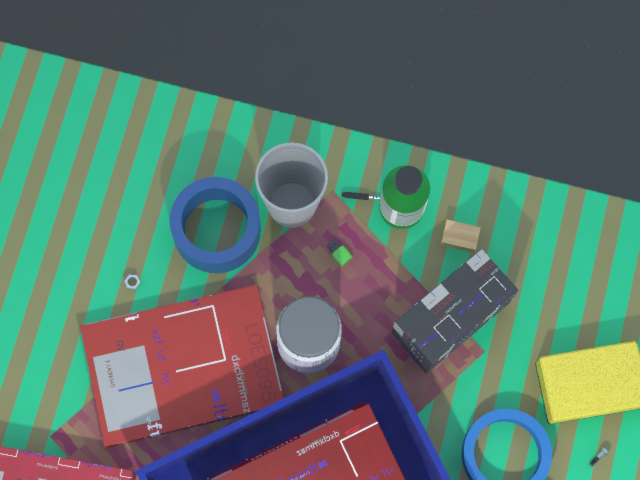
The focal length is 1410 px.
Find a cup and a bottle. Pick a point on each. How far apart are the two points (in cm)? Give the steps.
Cup: pixel (291, 182), depth ≈ 167.2 cm
Bottle: pixel (404, 196), depth ≈ 157.4 cm
Offset across the image ≈ 12.9 cm
Depth offset = 167.2 - 157.4 = 9.8 cm
Total distance = √(offset across the image² + depth offset²) = √(12.9² + 9.8²) = 16.2 cm
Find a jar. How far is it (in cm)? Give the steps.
Pixel: (308, 334)
Opposite edges: (277, 334), (340, 334)
Apparent span = 340 - 277 = 63 px
Actual span ≈ 6.8 cm
Depth = focal length · actual span / apparent span = 1410 · 6.8 / 63 = 152.2 cm
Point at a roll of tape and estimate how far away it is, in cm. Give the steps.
Pixel: (205, 194)
Opposite edges: (215, 177), (215, 272)
Apparent span = 272 - 177 = 95 px
Actual span ≈ 11.0 cm
Depth = focal length · actual span / apparent span = 1410 · 11.0 / 95 = 163.3 cm
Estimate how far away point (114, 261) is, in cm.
165.3
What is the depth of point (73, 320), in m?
1.635
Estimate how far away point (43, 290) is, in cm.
164.3
